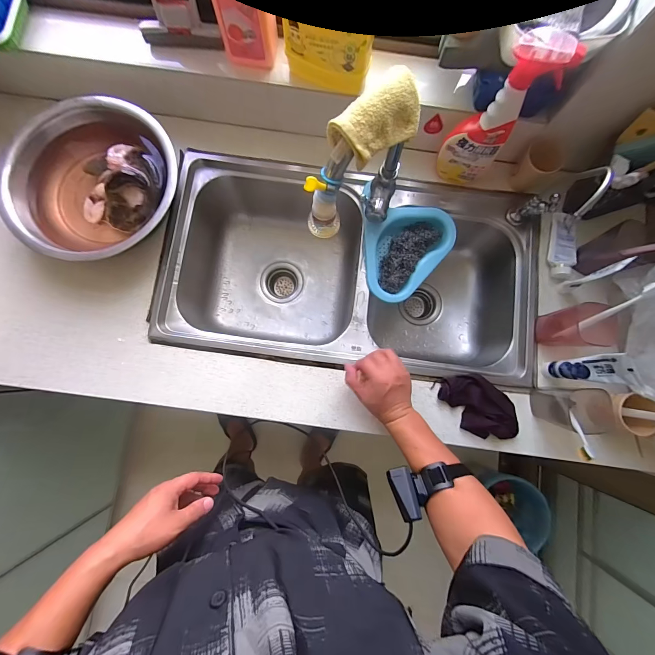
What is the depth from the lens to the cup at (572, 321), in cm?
60.3
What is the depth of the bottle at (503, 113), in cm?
53.7
